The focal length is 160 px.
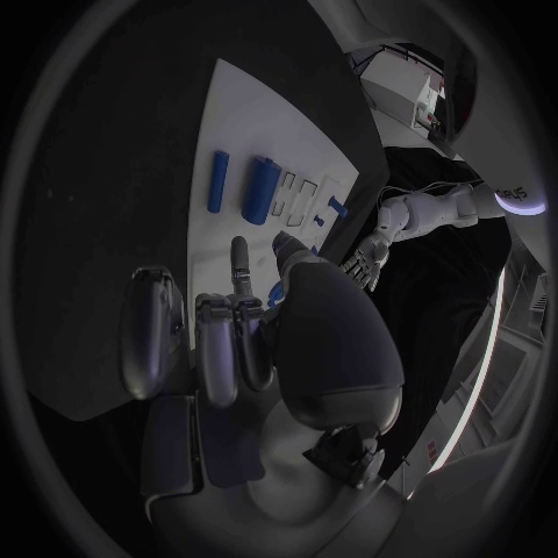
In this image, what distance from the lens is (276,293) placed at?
0.407 metres

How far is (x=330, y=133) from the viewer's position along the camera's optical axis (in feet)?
0.661

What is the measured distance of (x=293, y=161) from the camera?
0.195m

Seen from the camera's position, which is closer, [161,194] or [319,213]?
[161,194]

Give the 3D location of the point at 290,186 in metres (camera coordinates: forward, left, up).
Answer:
(0.207, -0.021, 0.104)

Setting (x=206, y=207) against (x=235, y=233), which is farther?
(x=235, y=233)

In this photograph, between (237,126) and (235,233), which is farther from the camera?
(235,233)

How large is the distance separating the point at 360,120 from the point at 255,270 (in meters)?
0.319

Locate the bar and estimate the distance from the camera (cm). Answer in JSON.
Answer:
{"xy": [216, 179], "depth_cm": 13.5}

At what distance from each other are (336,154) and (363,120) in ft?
0.325

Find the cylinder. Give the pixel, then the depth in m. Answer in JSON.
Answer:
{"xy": [260, 190], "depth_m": 0.161}

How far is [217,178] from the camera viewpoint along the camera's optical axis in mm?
134

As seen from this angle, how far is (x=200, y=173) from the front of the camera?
0.426 feet

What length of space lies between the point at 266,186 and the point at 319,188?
156 millimetres

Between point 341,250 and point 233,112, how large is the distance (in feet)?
2.019

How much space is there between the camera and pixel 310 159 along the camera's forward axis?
0.703ft

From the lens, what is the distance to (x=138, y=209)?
0.108 meters

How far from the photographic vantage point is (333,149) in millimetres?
229

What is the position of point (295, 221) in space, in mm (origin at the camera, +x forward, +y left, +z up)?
(257, -35, 77)
